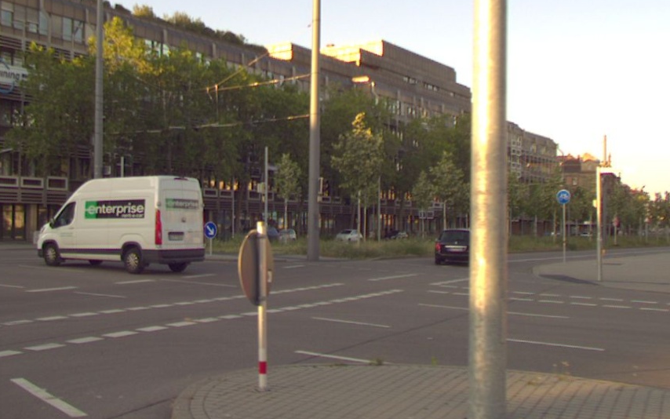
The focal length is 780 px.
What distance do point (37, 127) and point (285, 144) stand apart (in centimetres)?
2678

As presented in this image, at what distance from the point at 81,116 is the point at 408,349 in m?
52.6

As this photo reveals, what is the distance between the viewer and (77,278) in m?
20.8

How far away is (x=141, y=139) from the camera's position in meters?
62.4

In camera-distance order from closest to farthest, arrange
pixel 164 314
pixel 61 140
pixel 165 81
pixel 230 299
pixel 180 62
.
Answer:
pixel 164 314 → pixel 230 299 → pixel 61 140 → pixel 165 81 → pixel 180 62

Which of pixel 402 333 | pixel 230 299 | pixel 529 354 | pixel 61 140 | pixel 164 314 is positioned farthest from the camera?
pixel 61 140

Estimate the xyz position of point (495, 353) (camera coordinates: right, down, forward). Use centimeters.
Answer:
(198, 177, 1027)

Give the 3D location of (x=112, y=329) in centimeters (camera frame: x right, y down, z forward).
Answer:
(-322, 170, 1100)

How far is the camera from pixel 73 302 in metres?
14.9

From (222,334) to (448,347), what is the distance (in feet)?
10.2

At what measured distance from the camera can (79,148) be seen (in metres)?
65.6

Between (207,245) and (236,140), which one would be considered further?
(236,140)

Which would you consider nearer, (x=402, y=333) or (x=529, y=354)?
(x=529, y=354)

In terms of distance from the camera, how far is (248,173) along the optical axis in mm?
75632

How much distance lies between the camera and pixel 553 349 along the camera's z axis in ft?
35.6

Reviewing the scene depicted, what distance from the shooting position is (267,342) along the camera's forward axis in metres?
10.5

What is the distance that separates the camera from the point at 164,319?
1270 cm

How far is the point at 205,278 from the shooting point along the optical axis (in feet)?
74.2

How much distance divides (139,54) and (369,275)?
36891 mm

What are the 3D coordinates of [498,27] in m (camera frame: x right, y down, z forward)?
(1.05, -1.16, 5.31)

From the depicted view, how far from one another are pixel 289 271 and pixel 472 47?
2232 cm

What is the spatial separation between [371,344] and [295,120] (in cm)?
6223

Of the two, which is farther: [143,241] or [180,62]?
[180,62]
